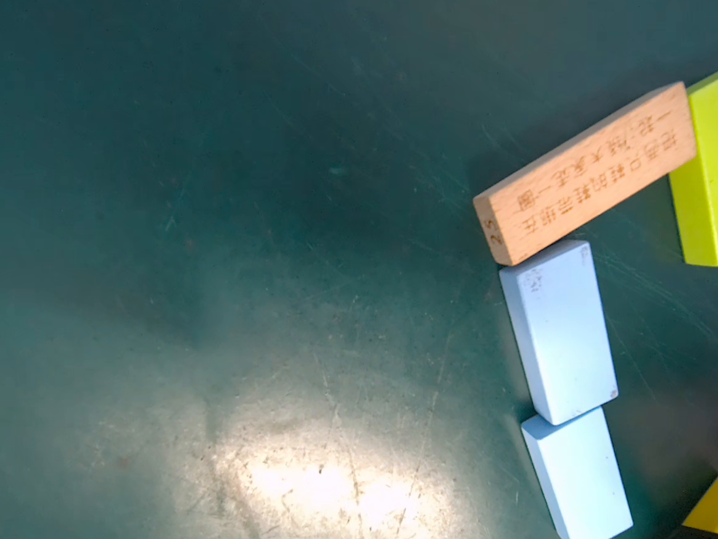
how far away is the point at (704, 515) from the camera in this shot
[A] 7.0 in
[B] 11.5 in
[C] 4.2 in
[A]
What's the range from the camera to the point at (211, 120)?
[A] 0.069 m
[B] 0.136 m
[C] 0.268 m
[B]
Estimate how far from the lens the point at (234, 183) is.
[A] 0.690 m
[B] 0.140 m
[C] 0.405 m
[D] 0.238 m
[B]
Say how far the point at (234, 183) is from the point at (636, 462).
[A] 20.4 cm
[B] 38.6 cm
[A]
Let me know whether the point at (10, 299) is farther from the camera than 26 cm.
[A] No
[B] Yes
[A]
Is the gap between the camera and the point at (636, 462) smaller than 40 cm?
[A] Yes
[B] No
[A]
